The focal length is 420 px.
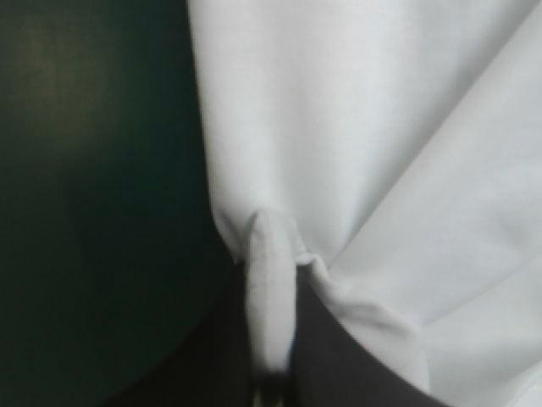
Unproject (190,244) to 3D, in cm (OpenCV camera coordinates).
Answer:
(-2.1, 1.7, 11.4)

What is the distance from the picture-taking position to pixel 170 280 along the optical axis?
119 mm

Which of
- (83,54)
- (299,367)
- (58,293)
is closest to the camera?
(299,367)

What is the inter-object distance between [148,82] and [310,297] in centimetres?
6.1

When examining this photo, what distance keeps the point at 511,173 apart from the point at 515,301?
0.152ft

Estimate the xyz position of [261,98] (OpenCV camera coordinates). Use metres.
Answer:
(-0.002, -0.021, 0.106)

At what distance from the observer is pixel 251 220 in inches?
4.45

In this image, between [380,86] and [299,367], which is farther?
[380,86]

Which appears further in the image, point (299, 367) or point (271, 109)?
point (271, 109)

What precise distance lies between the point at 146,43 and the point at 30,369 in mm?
107

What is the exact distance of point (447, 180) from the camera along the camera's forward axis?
0.387 ft

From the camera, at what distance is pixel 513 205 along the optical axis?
12.1 centimetres

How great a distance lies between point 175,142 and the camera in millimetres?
102

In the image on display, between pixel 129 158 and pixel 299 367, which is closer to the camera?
pixel 299 367

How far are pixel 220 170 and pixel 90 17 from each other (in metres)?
0.044

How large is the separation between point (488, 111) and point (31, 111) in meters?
0.113

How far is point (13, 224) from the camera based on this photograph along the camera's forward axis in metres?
0.108

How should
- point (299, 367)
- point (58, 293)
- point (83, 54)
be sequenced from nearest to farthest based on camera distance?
point (299, 367)
point (83, 54)
point (58, 293)

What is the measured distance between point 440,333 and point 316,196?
0.067 m

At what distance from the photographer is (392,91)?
111 millimetres

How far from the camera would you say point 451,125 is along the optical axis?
0.114m

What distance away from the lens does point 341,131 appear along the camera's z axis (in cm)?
11.2

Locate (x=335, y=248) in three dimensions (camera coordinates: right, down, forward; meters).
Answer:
(0.020, 0.019, 0.122)
